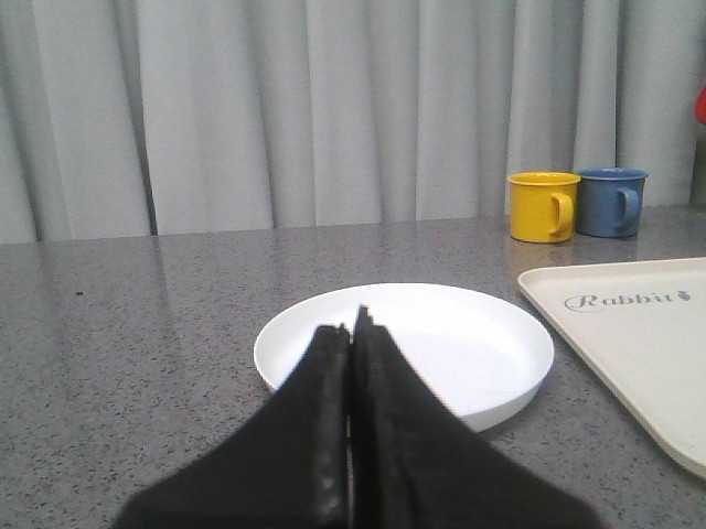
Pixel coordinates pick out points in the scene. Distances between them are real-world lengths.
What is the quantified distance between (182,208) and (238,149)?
0.358 feet

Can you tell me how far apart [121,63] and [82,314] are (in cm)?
35.2

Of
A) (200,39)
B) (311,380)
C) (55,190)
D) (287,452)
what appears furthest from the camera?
(55,190)

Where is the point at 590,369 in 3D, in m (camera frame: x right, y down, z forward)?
(0.147, 0.080, 0.338)

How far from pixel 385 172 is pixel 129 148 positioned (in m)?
0.33

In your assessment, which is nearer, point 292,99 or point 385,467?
point 385,467

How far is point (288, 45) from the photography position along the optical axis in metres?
0.68

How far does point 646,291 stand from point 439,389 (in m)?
0.23

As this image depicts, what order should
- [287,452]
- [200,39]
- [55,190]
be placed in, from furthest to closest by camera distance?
[55,190], [200,39], [287,452]

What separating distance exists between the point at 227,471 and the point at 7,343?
439mm

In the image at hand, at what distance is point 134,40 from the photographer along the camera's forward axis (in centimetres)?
66.9

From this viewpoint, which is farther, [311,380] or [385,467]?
[311,380]

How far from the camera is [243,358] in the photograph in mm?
373

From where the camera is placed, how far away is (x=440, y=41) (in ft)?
2.22

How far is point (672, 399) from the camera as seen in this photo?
0.967 feet

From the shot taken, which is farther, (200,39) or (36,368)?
(200,39)

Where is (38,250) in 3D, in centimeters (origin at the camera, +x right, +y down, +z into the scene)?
(-39.5, 1.3, 68.1)

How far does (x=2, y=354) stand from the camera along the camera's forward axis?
0.40 m

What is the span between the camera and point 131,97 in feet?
2.25

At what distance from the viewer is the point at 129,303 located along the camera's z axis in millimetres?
487

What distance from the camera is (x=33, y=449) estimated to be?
11.32 inches

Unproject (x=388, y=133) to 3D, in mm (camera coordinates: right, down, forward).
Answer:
(46, -140, 713)

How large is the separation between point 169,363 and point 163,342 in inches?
1.41
